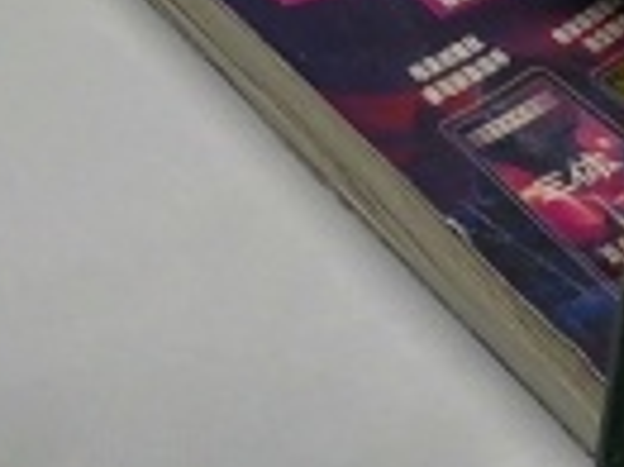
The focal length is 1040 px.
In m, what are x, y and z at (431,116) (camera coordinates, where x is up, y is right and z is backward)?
(0.024, 0.023, -0.219)

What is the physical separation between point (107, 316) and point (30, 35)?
79 mm

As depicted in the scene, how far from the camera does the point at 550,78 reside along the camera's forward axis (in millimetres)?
241

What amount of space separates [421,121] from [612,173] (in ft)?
0.13

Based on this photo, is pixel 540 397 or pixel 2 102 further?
pixel 2 102

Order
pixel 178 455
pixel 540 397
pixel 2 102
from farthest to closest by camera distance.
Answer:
pixel 2 102
pixel 540 397
pixel 178 455

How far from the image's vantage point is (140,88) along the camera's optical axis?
0.714ft

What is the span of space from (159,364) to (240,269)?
0.089 feet

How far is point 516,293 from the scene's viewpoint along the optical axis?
18.8cm

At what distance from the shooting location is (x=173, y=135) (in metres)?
0.21

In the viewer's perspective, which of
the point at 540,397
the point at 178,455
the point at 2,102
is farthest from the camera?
the point at 2,102

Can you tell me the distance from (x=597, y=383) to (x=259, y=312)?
0.06m

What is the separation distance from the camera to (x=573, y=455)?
0.18 metres

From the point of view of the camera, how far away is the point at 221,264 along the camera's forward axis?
0.19 m

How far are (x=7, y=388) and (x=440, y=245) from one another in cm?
8.3

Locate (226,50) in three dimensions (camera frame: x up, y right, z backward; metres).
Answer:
(0.040, -0.019, -0.226)

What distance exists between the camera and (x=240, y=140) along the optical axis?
213 mm

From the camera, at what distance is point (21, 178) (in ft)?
0.63

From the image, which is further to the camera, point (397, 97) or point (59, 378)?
point (397, 97)

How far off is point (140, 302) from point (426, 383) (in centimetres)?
5.1

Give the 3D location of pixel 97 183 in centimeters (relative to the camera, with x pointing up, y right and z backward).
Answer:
(1.0, -4.1, -19.5)

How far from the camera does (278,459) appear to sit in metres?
0.16

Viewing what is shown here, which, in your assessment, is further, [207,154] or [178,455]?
[207,154]
